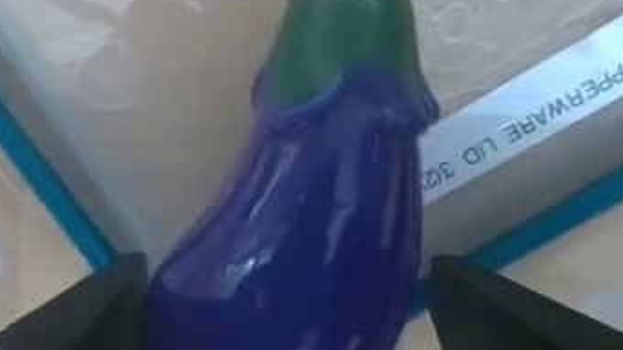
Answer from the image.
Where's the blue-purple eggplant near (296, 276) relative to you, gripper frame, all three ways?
0.3 cm left, 1.3 cm up, 2.1 cm back
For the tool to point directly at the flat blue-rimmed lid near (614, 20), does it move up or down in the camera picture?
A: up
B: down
A
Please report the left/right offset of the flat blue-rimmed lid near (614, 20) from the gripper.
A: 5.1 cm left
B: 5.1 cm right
B
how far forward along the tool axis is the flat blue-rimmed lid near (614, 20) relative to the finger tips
0.6 cm
